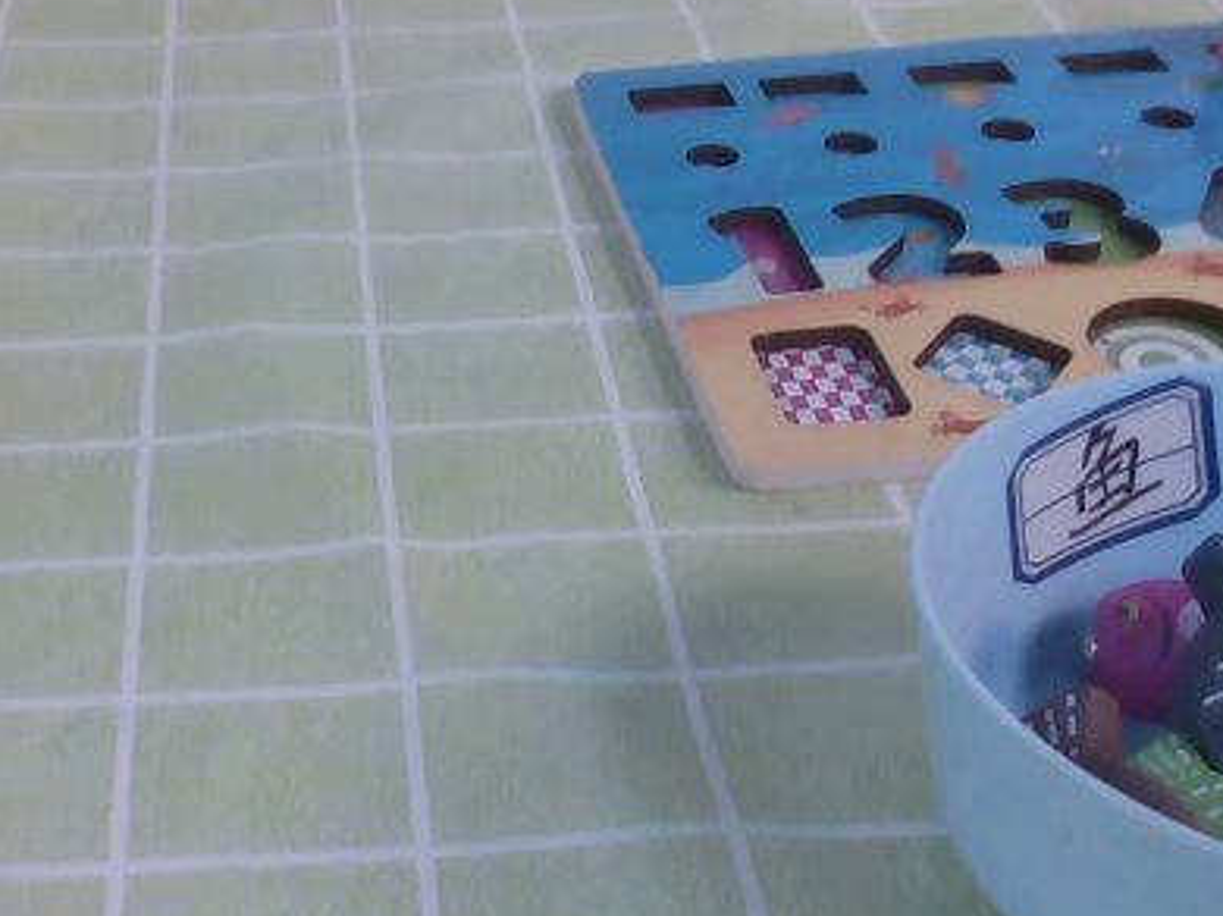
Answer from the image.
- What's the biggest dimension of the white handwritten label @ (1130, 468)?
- 36 mm
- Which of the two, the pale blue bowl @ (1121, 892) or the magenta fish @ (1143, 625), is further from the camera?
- the magenta fish
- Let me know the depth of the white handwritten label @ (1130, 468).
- 308 mm
